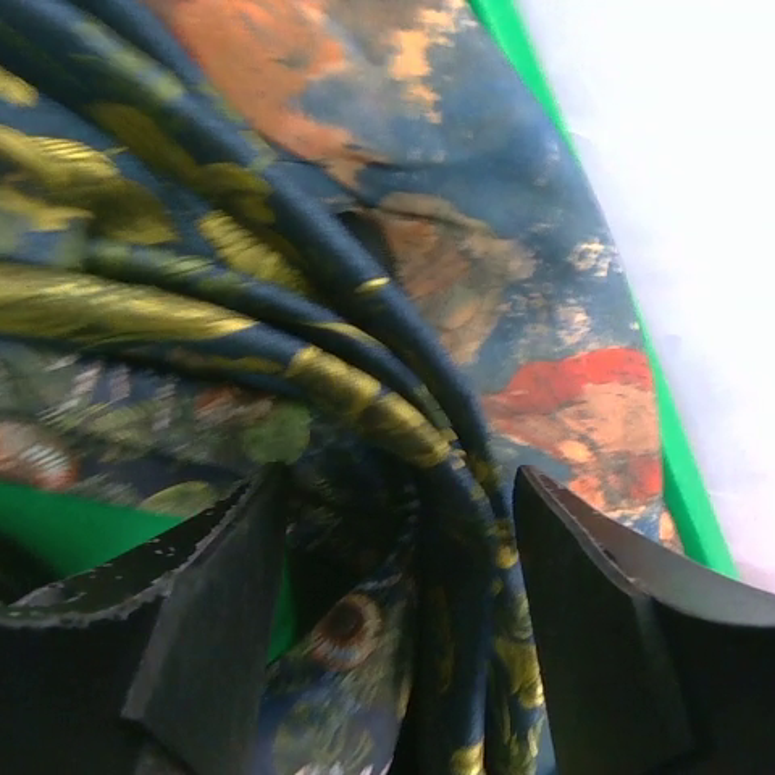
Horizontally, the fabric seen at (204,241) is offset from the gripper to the left.
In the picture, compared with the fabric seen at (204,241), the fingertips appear lower.
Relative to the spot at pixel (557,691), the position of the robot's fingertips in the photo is higher.
